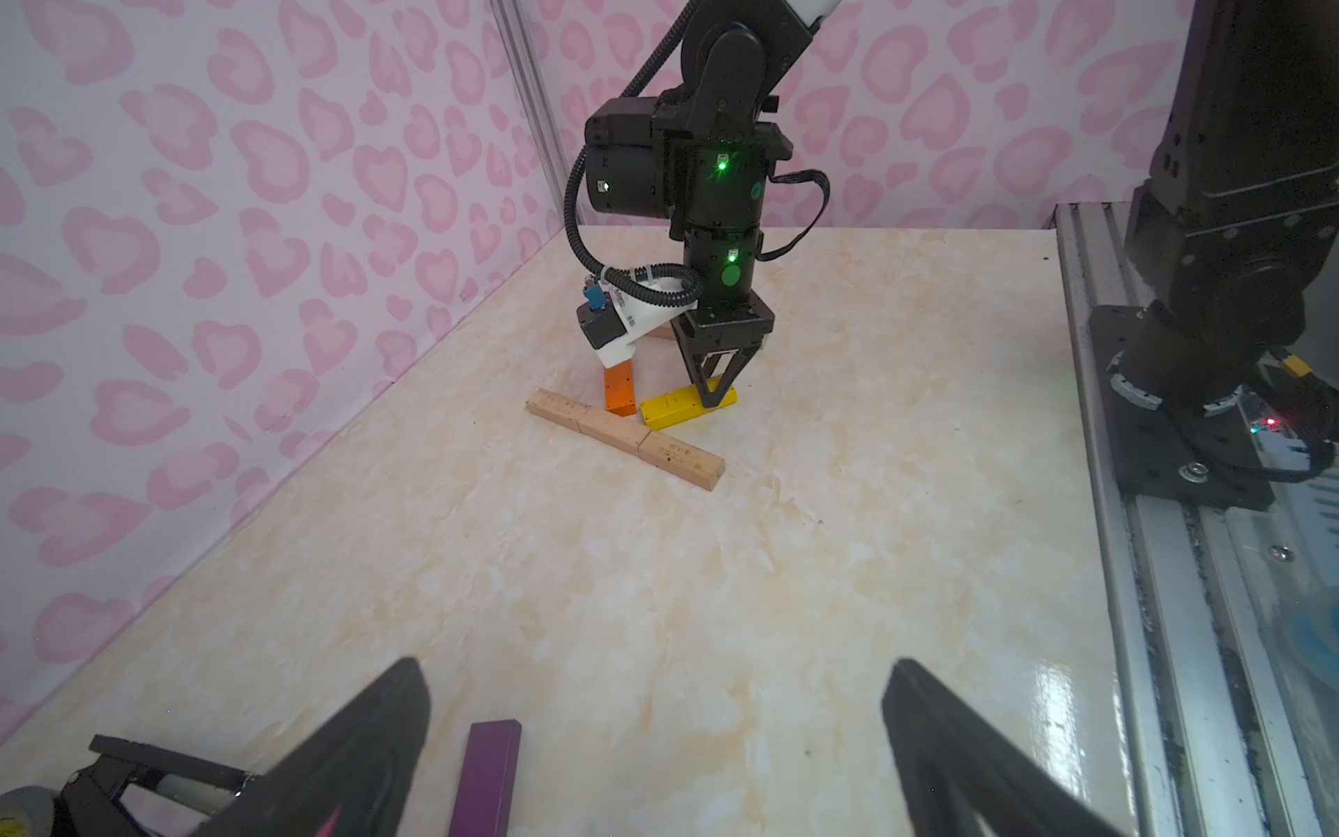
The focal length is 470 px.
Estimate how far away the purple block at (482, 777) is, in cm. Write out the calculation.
Actual span ≈ 3.3 cm
Edge pixels: (460, 775), (514, 782)
Span in the image = √((514 - 460)² + (782 - 775)²) = 54 px
Depth = focal length × actual span / span in the image = 470 × 3.3 / 54 = 28.7 cm
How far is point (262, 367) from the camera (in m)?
0.52
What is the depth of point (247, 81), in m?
0.47
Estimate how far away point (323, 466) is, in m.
0.52
